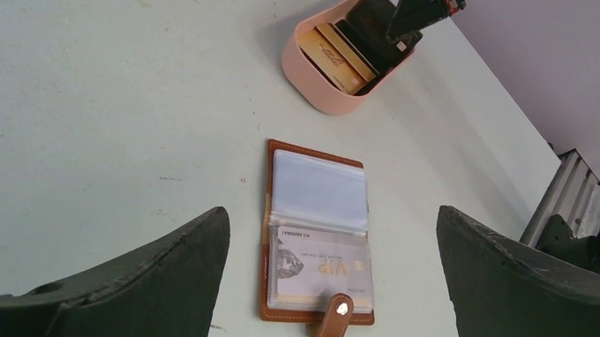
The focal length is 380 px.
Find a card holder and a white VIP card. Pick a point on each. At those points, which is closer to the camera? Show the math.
Card holder: at (275, 315), depth ≈ 28.0 cm
White VIP card: at (322, 258), depth ≈ 31.5 cm
Compare the depths: 28.0 < 31.5
Closer to the camera: card holder
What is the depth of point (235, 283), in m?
0.280
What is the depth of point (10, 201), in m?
0.231
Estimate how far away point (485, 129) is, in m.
0.566
